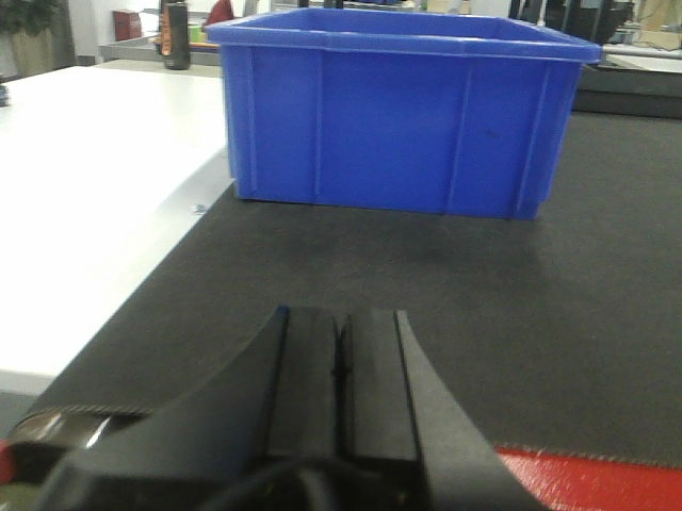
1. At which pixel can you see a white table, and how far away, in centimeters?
column 85, row 180, 67.7 centimeters
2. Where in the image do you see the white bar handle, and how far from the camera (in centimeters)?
can't see any white bar handle
